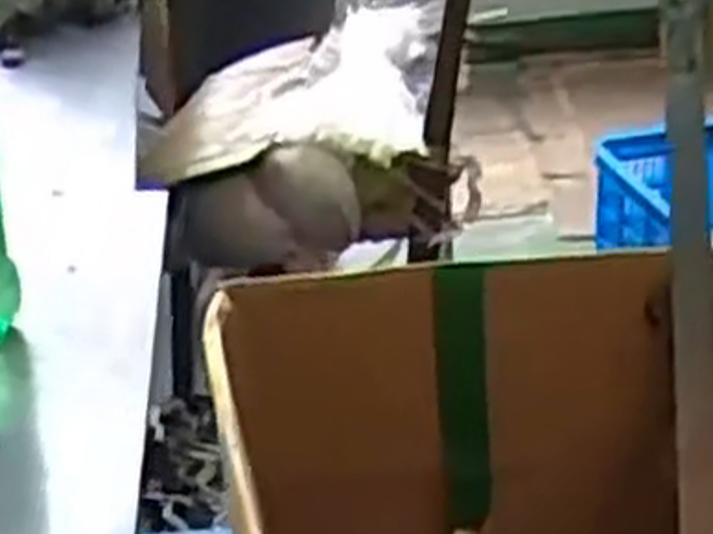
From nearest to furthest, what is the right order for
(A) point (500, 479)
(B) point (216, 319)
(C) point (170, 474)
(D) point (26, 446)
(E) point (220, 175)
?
(D) point (26, 446) → (B) point (216, 319) → (A) point (500, 479) → (C) point (170, 474) → (E) point (220, 175)

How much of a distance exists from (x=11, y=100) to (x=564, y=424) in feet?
3.555

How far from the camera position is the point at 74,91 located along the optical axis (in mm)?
2190

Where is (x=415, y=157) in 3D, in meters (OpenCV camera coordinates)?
(0.078, -0.148, 1.967)

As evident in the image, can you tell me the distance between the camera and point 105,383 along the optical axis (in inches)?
48.75

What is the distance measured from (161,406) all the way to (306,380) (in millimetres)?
557

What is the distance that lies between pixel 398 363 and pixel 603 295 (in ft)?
0.671

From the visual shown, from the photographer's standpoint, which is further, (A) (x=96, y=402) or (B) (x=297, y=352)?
(B) (x=297, y=352)

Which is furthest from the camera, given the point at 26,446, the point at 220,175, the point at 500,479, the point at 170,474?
the point at 220,175

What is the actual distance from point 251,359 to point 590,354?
1.083 ft

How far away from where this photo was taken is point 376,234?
2008mm

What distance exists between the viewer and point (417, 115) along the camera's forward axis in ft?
6.963

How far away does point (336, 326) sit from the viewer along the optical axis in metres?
1.328

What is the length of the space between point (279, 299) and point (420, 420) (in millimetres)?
183

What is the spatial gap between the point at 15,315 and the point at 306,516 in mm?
340

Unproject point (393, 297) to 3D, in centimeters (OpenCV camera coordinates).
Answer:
(3.3, 2.8, 132.1)

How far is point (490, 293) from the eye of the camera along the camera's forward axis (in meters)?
1.351

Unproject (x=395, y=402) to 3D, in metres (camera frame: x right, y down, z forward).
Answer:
(0.036, 0.128, 1.356)

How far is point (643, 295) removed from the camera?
4.528 feet

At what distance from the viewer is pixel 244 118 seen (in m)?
2.051

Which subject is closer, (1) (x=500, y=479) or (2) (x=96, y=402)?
(2) (x=96, y=402)

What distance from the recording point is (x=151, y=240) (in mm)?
1451
